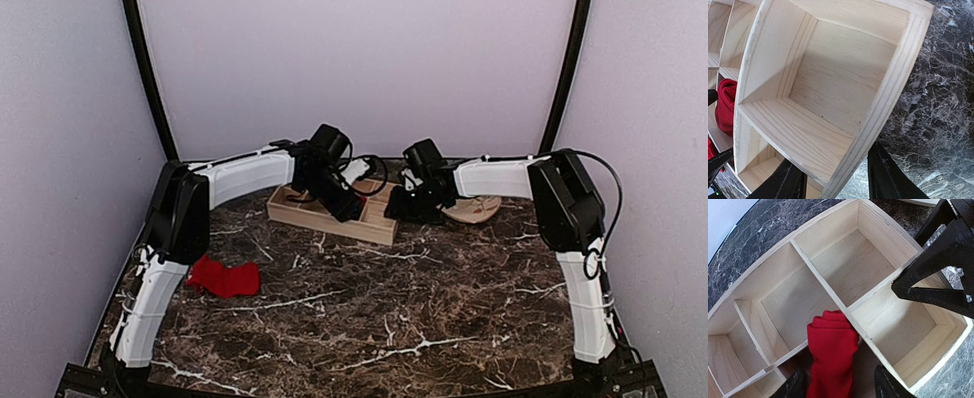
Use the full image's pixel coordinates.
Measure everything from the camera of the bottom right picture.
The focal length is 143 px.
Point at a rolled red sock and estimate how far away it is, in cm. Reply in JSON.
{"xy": [832, 350], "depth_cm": 9.3}
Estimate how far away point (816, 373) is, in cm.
9.6
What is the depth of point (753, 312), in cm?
13.6
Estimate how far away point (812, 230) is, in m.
0.114
